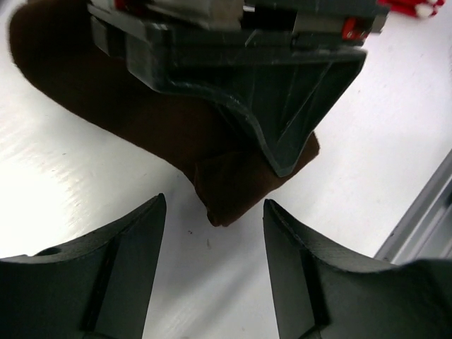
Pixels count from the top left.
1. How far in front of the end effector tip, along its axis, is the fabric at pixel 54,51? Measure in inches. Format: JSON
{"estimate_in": 2.7}
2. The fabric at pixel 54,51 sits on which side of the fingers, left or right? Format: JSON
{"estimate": "left"}
